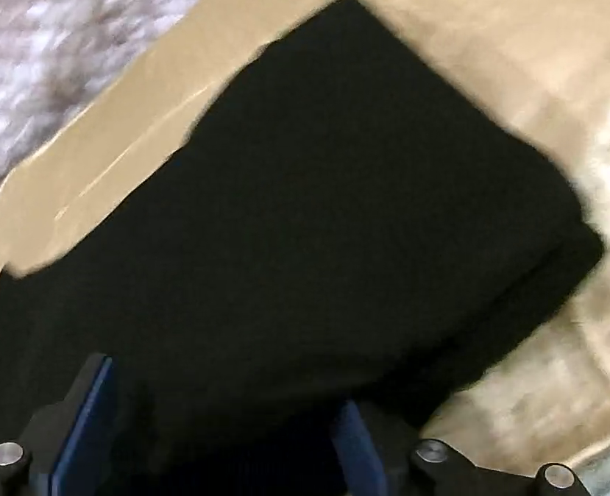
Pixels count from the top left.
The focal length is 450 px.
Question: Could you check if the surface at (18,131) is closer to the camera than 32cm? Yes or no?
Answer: No.

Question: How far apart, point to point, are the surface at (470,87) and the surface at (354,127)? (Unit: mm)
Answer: 52mm.

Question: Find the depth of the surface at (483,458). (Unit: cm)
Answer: 10.6cm.

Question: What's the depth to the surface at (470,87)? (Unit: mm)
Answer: 160mm.

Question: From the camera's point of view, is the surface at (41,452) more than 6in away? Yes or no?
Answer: No.

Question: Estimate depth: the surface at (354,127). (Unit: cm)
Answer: 15.5cm.

